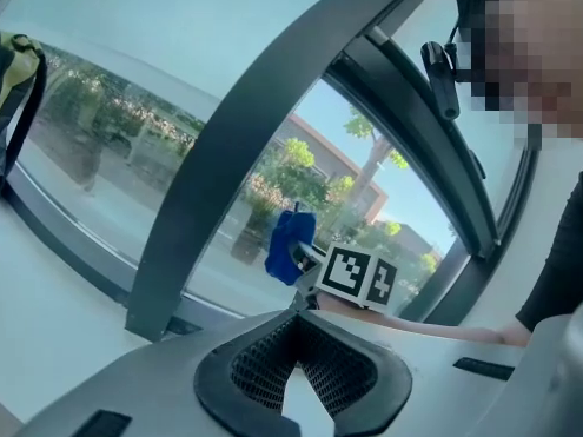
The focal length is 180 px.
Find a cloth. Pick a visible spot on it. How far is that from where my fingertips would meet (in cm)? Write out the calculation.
Where the fingertips would meet: pixel (305, 305), depth ≈ 11.0 cm
Cloth: pixel (295, 225), depth ≈ 32.5 cm
Forward = object depth - fingertip depth = 32.5 - 11.0 = 21.5 cm
Right of the fingertips ≈ -0.4 cm
Down from the fingertips ≈ -4.9 cm
Distance = √(forward² + right² + down²) = √(21.5² + (-0.4)² + (-4.9)²) = 22.1 cm
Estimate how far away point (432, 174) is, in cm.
38.1
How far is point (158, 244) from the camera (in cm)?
21.0
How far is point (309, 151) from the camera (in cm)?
36.5
